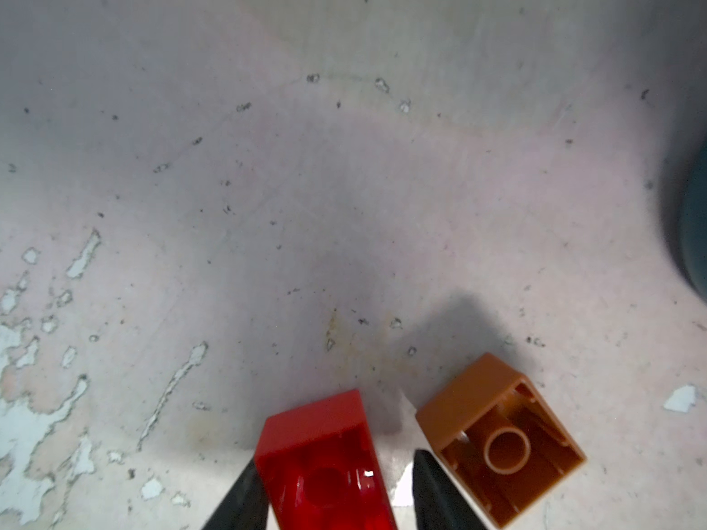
In camera coordinates, the point at [680, 91] has a depth of 4 inches.
From the viewpoint of this photo, the point at [645, 78] is 4 inches away.
The range from the camera to the point at [589, 250] is 4 inches.
